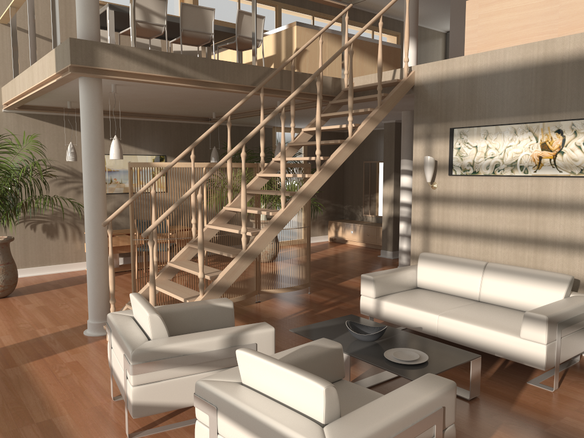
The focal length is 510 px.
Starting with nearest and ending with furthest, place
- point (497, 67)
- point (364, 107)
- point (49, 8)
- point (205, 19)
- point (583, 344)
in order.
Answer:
point (583, 344)
point (497, 67)
point (205, 19)
point (364, 107)
point (49, 8)

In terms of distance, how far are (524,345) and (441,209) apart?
2.05 m

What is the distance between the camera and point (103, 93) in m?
6.11

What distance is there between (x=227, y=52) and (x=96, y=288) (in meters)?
5.15

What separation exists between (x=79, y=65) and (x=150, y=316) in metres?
2.60

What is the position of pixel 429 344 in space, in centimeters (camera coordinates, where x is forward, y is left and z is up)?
(370, -100, -92)

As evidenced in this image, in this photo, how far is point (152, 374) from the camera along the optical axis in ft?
9.35

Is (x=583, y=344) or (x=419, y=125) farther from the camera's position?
(x=419, y=125)

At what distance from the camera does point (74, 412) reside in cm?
330

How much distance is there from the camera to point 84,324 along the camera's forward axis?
516cm

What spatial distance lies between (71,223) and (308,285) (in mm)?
3951

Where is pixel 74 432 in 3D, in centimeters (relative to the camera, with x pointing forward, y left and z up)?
(305, 131, -128)

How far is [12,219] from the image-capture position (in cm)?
663

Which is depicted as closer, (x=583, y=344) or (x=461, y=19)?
(x=583, y=344)

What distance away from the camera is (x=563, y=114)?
4.35 meters

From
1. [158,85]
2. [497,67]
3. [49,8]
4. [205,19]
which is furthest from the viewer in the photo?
[49,8]

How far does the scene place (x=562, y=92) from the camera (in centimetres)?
434

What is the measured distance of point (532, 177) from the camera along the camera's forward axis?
4.59 metres

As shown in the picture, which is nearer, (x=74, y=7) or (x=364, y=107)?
(x=364, y=107)

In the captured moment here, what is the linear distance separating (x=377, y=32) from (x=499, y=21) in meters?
6.97

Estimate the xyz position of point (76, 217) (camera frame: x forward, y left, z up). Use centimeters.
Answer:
(781, 333, 2)

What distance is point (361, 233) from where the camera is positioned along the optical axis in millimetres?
10157

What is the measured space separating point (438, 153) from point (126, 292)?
4161 mm
